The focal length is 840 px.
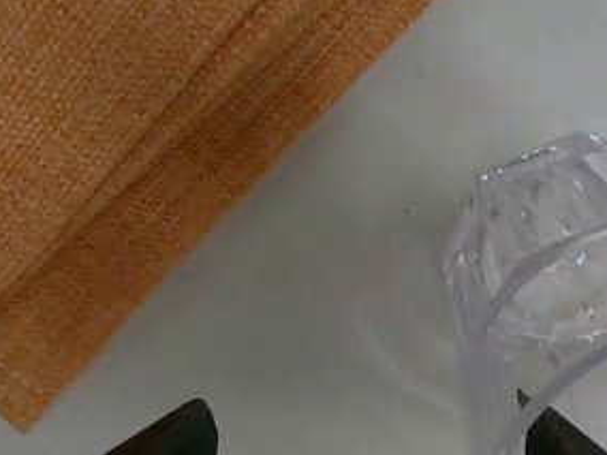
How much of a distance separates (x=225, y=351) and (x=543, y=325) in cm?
8.9

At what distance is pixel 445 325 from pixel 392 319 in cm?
1.5

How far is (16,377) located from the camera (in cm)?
22.2

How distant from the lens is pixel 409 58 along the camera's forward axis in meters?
0.194

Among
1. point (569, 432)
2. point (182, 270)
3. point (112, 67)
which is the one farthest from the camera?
point (182, 270)

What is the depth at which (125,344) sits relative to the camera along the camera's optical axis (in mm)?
228

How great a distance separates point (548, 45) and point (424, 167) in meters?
0.040

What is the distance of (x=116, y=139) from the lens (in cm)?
17.7

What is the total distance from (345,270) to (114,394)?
74mm

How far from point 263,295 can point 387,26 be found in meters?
0.078

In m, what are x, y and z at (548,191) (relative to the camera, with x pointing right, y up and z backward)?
(0.062, 0.009, -0.211)

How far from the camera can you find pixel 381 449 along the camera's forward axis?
0.251 m

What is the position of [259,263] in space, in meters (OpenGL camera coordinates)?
(-0.011, -0.010, -0.218)

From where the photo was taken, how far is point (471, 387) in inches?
9.34

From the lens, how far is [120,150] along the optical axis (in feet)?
0.581

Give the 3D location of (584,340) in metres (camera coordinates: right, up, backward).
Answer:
(0.080, -0.032, -0.230)

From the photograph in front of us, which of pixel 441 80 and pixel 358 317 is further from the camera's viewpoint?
pixel 358 317

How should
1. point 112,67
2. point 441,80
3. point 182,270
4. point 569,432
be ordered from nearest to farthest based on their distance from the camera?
point 569,432, point 112,67, point 441,80, point 182,270

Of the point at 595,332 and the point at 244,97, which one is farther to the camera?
the point at 595,332

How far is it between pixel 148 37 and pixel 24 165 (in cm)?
3.7

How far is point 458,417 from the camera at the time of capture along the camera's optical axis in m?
0.246

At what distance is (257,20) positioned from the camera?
0.559 ft

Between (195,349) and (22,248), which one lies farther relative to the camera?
(195,349)
